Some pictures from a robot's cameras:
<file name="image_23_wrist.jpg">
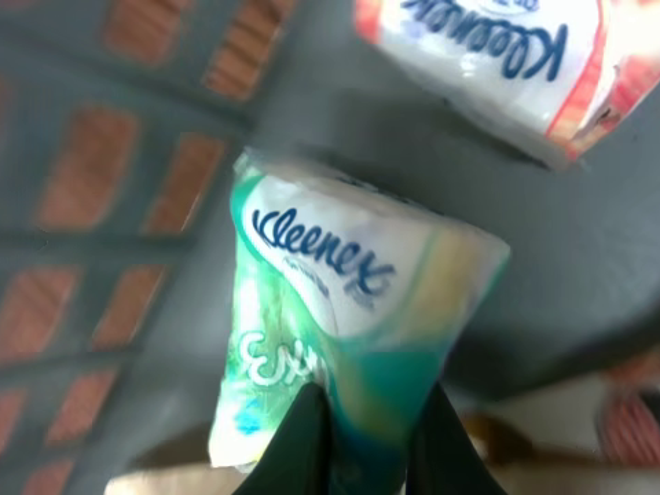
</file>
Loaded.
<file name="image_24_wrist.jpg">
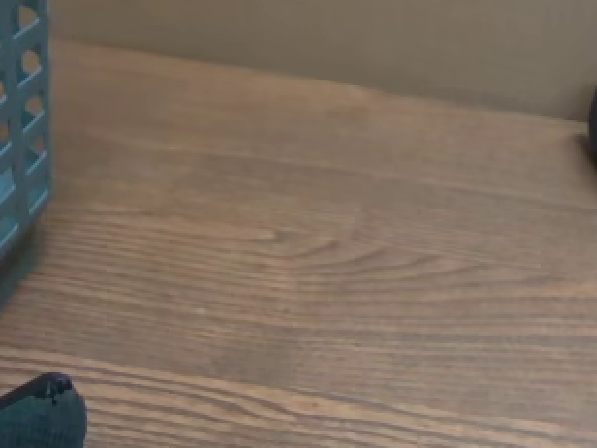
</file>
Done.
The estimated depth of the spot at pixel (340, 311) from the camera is 0.356 metres.
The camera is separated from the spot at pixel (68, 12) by 0.656 metres.
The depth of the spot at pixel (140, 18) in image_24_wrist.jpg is 0.641 metres.
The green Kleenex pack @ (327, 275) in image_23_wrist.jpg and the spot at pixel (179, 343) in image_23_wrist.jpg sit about 0.075 metres from each other.
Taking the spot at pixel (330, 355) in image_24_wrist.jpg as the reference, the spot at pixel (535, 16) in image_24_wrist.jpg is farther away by 0.211 metres.
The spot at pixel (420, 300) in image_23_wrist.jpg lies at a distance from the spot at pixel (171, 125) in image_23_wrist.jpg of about 0.062 metres.
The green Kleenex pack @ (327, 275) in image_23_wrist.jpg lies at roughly 0.073 metres from the camera.
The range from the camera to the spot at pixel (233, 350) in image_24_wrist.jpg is 0.331 metres.
